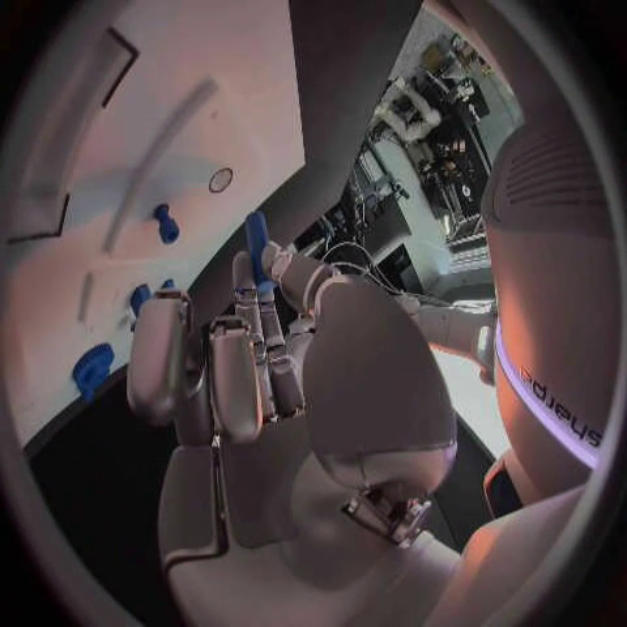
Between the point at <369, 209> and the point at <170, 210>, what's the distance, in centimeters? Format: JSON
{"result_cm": 162.2}
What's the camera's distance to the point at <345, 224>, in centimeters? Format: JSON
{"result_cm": 68.5}
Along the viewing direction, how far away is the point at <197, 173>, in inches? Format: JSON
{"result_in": 3.6}
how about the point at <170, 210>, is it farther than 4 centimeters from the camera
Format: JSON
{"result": true}
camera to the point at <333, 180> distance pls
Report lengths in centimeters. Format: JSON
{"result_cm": 34.6}
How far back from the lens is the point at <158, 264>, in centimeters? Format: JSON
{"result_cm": 12.8}
